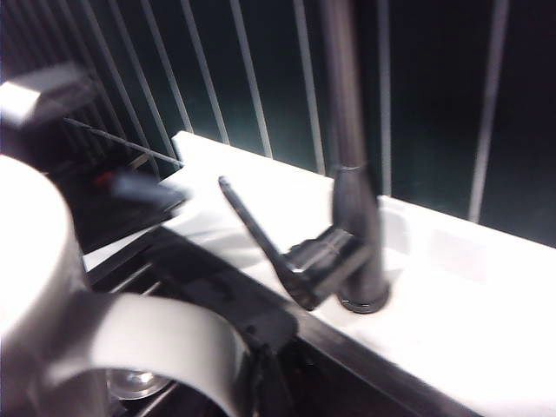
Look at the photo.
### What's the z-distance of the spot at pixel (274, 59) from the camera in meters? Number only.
0.394

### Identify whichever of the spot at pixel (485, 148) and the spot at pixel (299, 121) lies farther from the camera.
spot at pixel (299, 121)

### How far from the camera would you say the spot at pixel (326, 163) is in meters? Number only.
0.426

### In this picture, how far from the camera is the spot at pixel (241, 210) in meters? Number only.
0.297

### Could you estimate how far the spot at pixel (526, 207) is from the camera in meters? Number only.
0.295

